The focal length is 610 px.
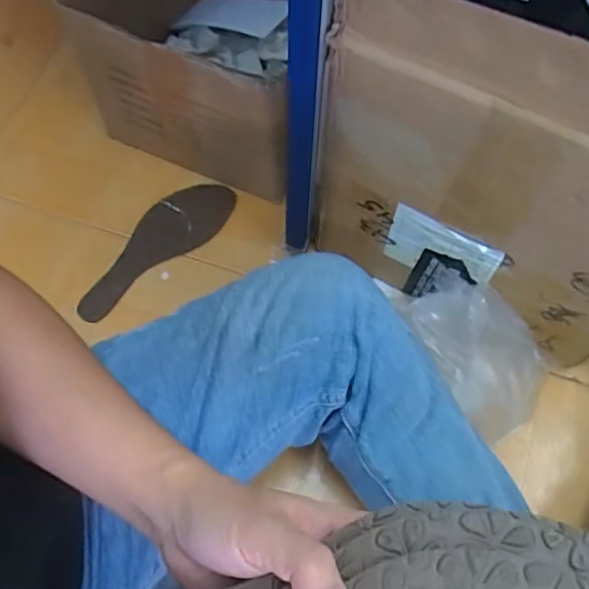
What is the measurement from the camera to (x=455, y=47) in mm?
399

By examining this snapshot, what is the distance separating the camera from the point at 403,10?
395 millimetres

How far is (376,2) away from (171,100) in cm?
31.2

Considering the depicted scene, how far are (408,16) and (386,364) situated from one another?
26.2 centimetres

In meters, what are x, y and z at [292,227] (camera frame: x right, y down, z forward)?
(-0.002, -0.078, 0.702)

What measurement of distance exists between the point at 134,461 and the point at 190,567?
0.061 meters

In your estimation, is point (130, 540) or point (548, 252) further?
point (548, 252)

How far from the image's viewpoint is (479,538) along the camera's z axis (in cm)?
26.2

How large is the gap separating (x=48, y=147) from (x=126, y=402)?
22.43 inches

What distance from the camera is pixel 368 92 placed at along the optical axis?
453 mm

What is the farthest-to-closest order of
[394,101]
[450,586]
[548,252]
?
[548,252], [394,101], [450,586]

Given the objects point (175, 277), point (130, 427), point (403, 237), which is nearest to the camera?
point (130, 427)

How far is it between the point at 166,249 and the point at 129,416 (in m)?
0.408

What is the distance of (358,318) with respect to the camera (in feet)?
1.620

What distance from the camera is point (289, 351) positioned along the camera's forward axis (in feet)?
1.579

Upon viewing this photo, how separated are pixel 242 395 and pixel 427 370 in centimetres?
16.9

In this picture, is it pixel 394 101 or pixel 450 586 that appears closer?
pixel 450 586

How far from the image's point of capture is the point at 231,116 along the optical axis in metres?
0.639

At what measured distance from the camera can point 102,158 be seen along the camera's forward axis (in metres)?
0.784

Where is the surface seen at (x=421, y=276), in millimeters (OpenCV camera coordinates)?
(133, -19, 636)

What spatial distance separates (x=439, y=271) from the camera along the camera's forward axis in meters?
0.611

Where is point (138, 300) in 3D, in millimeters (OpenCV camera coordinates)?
(-181, 7, 702)
